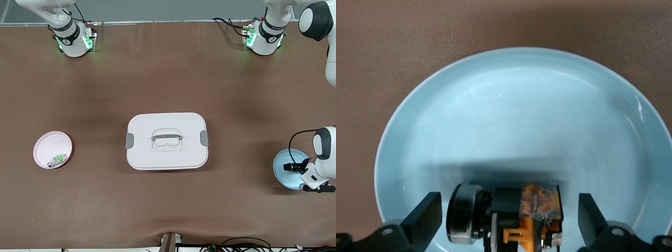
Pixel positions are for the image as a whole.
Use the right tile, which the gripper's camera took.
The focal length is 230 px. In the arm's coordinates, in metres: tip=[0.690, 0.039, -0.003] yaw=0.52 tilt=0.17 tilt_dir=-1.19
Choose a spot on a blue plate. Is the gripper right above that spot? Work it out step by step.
Blue plate: at (528, 85)
Going straight down, the gripper lands at: (509, 205)
Offset right in the picture ≈ 0.016 m
Offset up in the picture ≈ 0.086 m
Picture right, in the arm's axes = (cos(yaw), sin(yaw)) = (cos(0.52), sin(0.52)) = (0.868, 0.497)
Picture up, in the arm's axes = (-sin(yaw), cos(yaw)) = (-0.497, 0.868)
Move = offset right * picture right + offset up * picture up = 0.016 * (0.868, 0.497) + 0.086 * (-0.497, 0.868) = (-0.029, 0.083) m
Target = tip + move = (0.690, 0.039) + (-0.029, 0.083) = (0.661, 0.122) m
Distance to move = sqrt((-0.029)^2 + 0.083^2) = 0.088 m
Lined up (within 0.02 m)? 0.088 >= 0.02, so no
